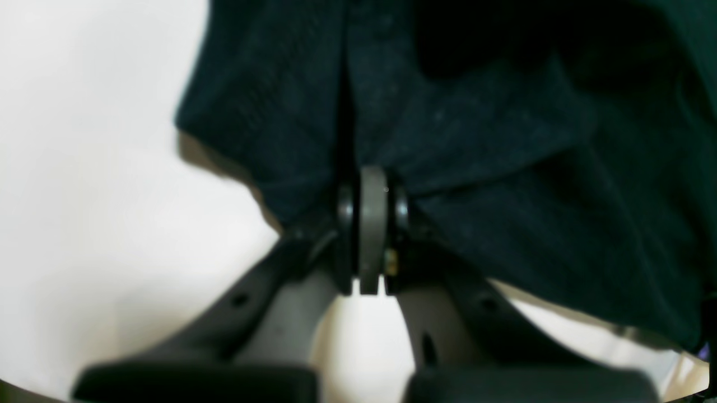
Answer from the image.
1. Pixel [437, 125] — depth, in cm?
12.9
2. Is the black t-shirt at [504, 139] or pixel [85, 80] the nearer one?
pixel [85, 80]
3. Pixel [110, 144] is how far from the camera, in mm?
109
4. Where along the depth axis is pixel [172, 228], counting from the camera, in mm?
121
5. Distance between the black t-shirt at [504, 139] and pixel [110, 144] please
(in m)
0.157
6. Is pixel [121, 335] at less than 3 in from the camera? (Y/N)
N
